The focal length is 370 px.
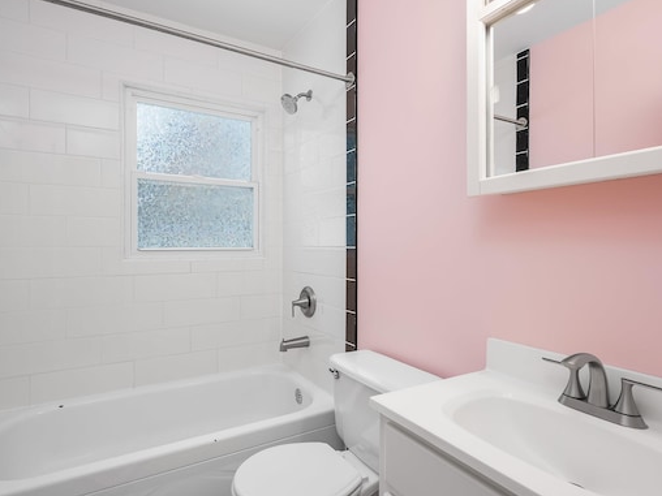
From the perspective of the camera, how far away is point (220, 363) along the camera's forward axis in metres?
2.31

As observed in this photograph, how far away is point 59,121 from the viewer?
1.83m

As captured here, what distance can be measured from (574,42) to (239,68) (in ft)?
6.28

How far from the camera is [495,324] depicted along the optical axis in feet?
3.98

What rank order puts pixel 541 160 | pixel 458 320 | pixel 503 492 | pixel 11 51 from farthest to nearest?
pixel 11 51 > pixel 458 320 > pixel 541 160 > pixel 503 492

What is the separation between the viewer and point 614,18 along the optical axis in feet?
3.05

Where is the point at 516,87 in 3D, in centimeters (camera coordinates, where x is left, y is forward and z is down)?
(-53, 113, -46)

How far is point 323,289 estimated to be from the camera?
6.85 ft

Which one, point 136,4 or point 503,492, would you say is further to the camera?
point 136,4

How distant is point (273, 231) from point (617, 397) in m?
1.95

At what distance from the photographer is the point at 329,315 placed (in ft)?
6.71

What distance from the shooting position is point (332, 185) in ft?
6.60

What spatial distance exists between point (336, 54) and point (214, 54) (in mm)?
813

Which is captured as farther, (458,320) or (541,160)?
(458,320)

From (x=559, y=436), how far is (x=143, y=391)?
6.47 feet

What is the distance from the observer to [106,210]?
1960mm

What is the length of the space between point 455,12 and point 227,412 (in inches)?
90.2

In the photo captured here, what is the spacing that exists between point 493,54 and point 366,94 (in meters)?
0.71

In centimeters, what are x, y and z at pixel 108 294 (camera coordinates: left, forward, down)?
(123, 197, 26)

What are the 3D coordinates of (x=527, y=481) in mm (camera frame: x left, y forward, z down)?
(-323, 643, 388)

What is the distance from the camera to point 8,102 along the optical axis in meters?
1.71

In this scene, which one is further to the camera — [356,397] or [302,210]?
[302,210]

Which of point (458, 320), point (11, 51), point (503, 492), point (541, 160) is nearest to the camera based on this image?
point (503, 492)
